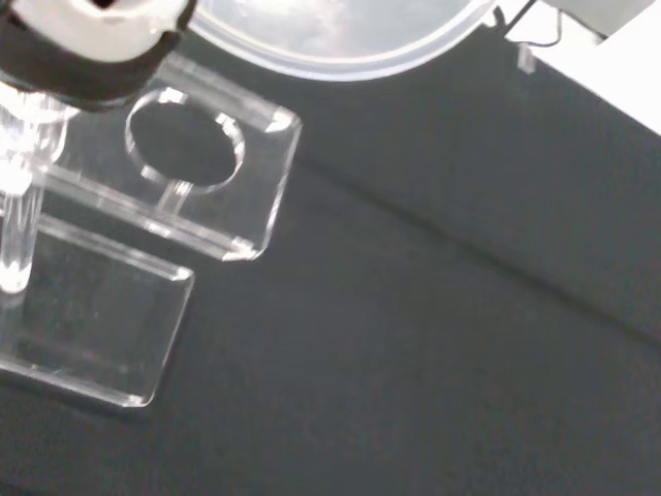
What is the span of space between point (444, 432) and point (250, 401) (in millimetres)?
155

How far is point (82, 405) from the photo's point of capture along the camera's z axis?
36.8 centimetres

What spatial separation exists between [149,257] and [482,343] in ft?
0.925

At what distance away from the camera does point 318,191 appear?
52.3 centimetres

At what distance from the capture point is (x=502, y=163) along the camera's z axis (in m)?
0.656

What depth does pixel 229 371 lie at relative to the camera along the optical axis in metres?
0.419

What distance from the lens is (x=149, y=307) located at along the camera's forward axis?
0.412 metres

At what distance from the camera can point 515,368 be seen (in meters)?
0.539

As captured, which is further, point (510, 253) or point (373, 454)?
point (510, 253)

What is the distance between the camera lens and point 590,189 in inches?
27.94

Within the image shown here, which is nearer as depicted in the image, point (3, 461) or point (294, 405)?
point (3, 461)

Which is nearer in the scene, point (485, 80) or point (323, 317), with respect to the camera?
point (323, 317)

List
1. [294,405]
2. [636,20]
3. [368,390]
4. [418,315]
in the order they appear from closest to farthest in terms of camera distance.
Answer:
[294,405] < [368,390] < [418,315] < [636,20]

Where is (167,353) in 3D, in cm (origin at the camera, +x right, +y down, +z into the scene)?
(-10.6, 6.7, 40.5)

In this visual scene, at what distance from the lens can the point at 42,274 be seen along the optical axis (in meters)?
0.390

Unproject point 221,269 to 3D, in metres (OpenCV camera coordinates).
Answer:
(-0.080, 0.014, 0.449)

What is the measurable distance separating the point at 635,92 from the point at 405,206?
88.4cm

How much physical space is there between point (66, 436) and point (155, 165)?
0.197 metres

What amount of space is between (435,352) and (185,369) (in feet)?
0.666

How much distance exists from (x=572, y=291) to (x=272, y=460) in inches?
14.02

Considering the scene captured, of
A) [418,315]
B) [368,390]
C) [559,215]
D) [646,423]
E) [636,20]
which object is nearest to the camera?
[368,390]

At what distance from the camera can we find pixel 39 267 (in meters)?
0.391

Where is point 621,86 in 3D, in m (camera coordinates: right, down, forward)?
(0.569, -0.323, 1.260)
